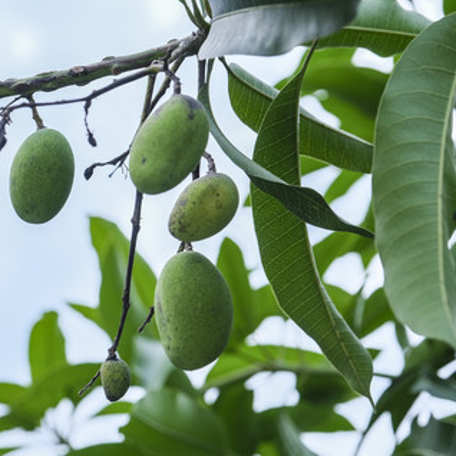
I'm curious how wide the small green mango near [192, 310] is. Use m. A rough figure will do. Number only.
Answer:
0.05
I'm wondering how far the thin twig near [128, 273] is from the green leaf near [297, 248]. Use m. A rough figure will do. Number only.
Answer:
0.12
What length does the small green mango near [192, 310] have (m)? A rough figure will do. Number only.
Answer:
0.07
